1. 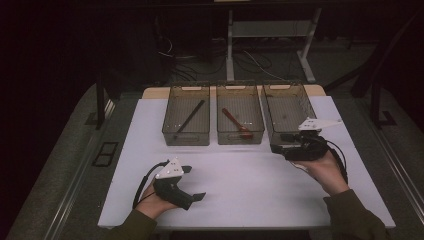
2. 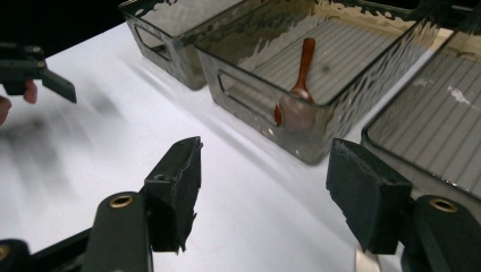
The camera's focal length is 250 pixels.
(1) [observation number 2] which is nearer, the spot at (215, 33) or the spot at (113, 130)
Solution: the spot at (215, 33)
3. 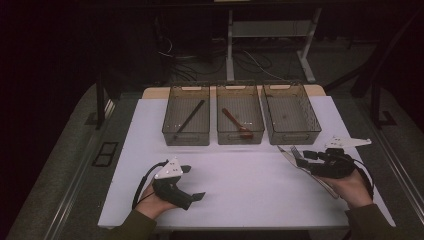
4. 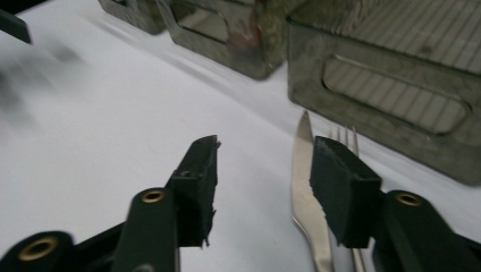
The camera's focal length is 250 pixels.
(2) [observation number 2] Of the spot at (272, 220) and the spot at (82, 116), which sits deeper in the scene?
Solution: the spot at (82, 116)
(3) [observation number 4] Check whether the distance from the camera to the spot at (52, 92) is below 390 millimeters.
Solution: yes
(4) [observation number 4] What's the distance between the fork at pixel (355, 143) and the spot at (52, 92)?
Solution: 332 millimeters
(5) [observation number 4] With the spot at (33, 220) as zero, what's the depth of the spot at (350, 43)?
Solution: -49 millimeters
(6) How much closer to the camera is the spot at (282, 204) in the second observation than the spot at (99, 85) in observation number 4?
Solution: 77 millimeters
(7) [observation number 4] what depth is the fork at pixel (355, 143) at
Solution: 185 millimeters
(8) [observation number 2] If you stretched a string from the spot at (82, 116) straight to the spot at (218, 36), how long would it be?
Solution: 213 millimeters
